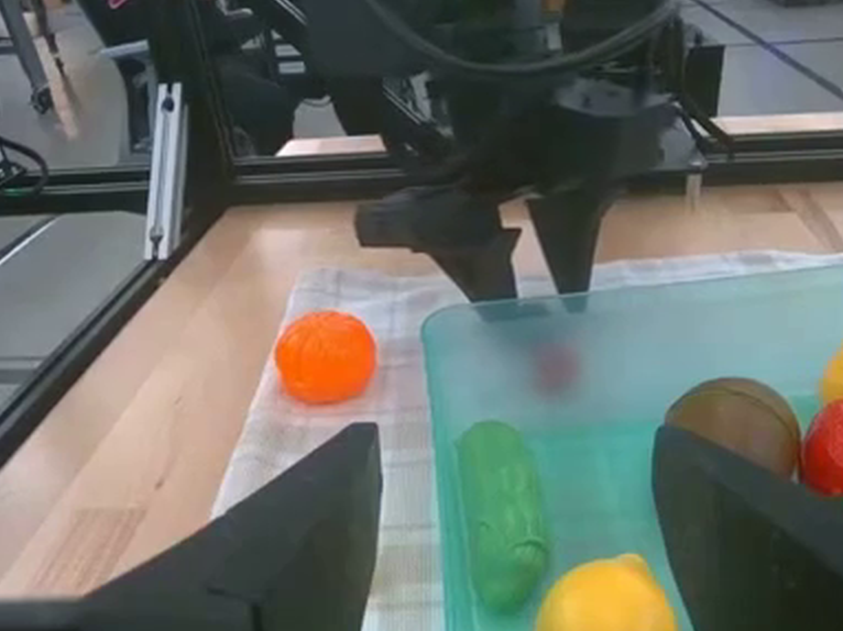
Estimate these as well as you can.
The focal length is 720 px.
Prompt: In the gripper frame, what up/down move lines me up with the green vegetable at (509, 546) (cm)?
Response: down by 10.0 cm

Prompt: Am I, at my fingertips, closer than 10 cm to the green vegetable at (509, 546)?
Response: no

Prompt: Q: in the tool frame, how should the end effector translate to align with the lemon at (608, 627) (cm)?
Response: right by 3.5 cm / down by 9.3 cm

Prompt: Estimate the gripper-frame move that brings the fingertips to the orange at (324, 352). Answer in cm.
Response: left by 7.5 cm / down by 7.4 cm / forward by 24.2 cm

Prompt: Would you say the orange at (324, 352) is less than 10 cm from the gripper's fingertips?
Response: no

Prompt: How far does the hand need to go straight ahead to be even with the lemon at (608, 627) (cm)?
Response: 6.9 cm

